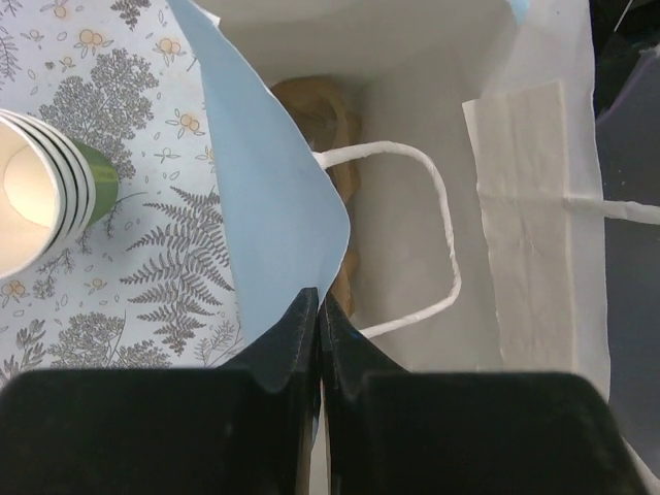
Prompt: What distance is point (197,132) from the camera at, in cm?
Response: ~35.0 cm.

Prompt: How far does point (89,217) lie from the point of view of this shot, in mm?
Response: ~250 mm.

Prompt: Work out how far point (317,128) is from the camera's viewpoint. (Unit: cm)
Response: ~31.5 cm.

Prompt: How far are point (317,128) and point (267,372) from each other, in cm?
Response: ~26.8 cm.

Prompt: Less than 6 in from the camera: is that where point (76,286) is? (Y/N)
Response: N.

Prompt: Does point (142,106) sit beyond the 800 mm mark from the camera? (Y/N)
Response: N.

